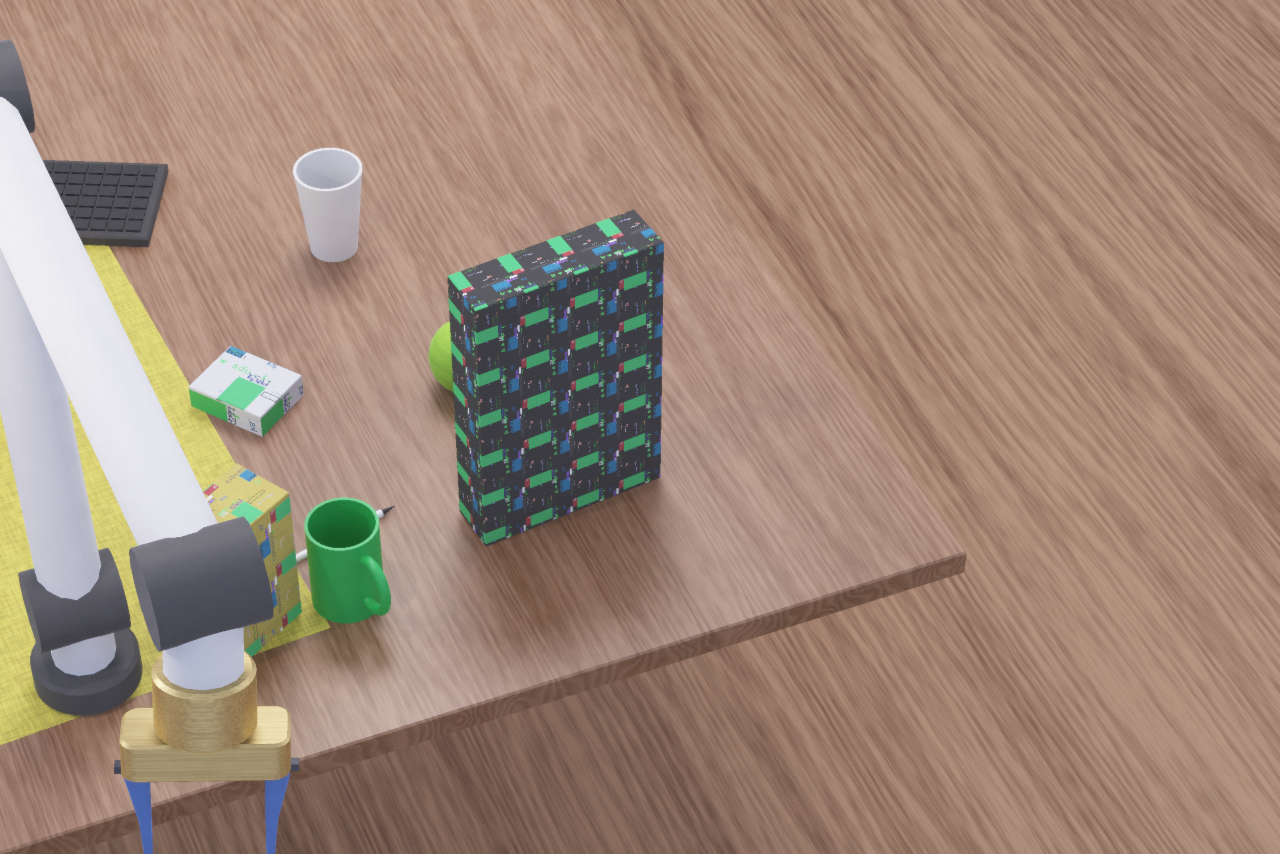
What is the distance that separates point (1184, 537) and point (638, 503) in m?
1.27

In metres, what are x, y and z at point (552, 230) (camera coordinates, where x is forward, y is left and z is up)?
(3.179, 0.095, 0.213)

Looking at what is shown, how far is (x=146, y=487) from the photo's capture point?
207.2 cm

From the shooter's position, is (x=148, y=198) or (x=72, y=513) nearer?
(x=72, y=513)

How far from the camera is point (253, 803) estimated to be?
3.57 metres

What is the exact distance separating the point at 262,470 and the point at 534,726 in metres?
0.86

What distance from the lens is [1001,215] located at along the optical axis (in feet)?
14.43

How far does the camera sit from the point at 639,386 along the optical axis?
2801 mm

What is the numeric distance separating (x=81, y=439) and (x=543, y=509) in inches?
18.88

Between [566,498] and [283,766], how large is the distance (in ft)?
2.56

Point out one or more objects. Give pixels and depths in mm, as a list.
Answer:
- box [246, 391]: 2948 mm
- cup [330, 201]: 3070 mm

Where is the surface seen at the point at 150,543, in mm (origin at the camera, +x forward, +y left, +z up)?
(2043, 340, -81)

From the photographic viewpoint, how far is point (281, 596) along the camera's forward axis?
272.4cm

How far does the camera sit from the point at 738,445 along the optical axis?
115.62 inches

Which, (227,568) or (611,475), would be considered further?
(611,475)

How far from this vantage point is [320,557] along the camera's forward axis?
270.4 centimetres

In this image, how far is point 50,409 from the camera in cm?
248.1

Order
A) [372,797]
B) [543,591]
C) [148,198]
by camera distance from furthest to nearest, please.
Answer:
[372,797]
[148,198]
[543,591]
